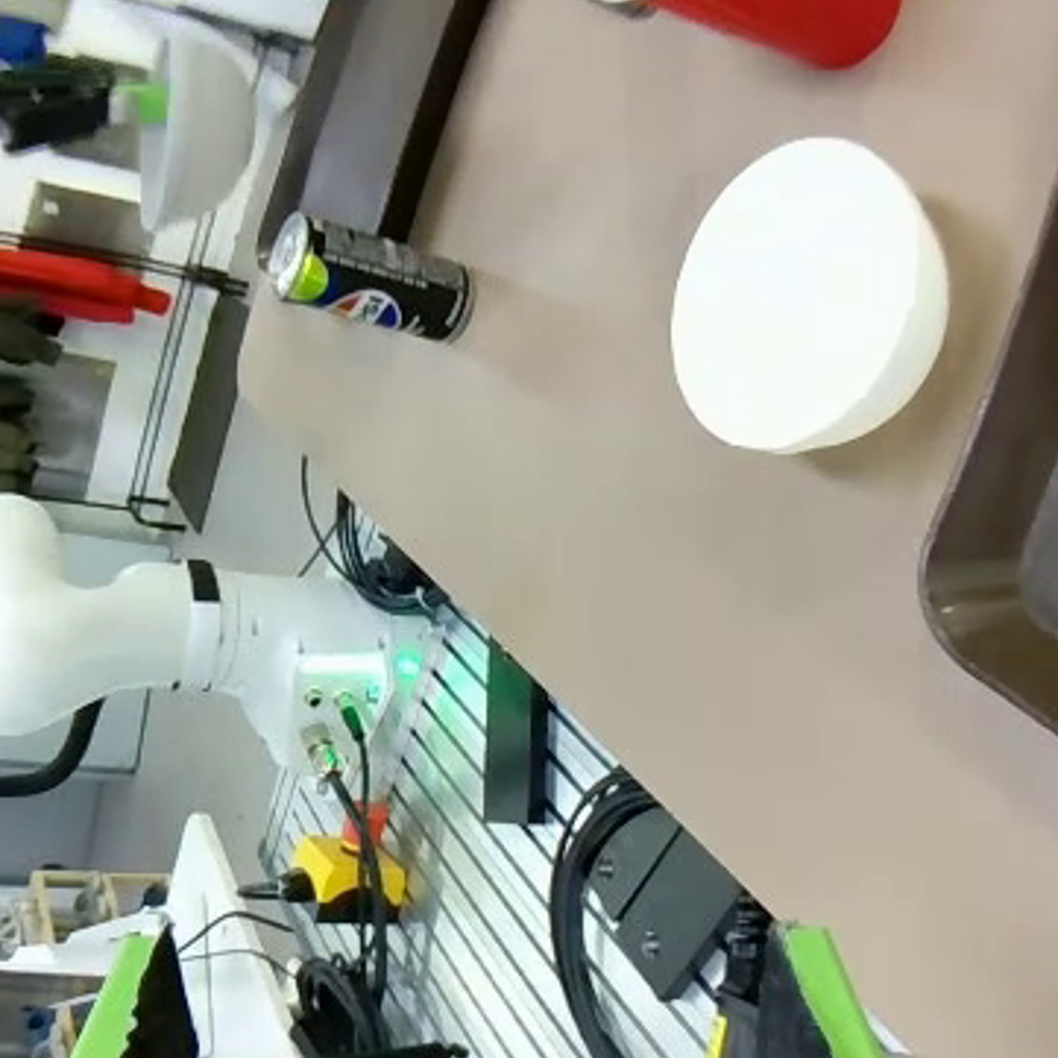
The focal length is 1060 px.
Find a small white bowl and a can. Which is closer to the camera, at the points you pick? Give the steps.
Small white bowl: pixel (813, 274), depth ≈ 32.6 cm
Can: pixel (382, 282), depth ≈ 58.7 cm
Comparison: 32.6 < 58.7
Closer to the camera: small white bowl
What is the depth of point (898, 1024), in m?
0.327
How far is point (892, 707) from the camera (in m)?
0.346
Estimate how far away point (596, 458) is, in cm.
50.6
